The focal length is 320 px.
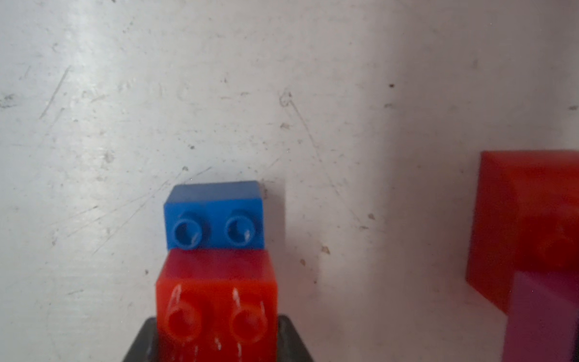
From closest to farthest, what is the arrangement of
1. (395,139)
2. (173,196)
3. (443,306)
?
(173,196)
(395,139)
(443,306)

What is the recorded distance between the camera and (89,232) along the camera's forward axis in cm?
11.7

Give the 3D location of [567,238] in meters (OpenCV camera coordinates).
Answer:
(0.080, 0.015, 0.117)

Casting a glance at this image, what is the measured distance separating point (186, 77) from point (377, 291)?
10.8 cm

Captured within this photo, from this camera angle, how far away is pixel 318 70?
0.384 ft

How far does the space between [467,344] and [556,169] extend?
0.07 metres

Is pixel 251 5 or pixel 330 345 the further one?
pixel 330 345

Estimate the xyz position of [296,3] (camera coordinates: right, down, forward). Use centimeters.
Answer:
(0.2, -5.7, 11.0)

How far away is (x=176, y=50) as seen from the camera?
0.11m

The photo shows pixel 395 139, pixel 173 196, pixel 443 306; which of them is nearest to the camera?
pixel 173 196

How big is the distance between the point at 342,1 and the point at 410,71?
1.31 inches

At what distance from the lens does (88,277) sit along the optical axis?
4.79 inches

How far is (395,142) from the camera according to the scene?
0.423 ft

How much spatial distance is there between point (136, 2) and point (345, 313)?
13.7cm

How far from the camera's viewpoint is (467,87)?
128 mm

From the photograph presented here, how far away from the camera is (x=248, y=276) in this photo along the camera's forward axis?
8.9 cm

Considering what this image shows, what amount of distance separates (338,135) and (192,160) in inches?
2.17

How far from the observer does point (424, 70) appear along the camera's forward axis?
0.12m

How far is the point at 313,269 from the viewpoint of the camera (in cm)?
13.7

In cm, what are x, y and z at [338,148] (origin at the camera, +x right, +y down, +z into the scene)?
(1.7, -1.2, 12.6)

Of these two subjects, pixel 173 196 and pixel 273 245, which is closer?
pixel 173 196

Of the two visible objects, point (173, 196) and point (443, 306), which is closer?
point (173, 196)

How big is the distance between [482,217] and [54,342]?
175 mm
